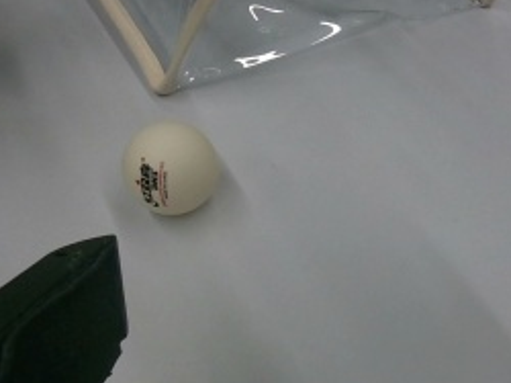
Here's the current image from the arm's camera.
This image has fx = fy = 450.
* **the ball width estimate:** 38 millimetres
* **depth of the ball:** 172 millimetres
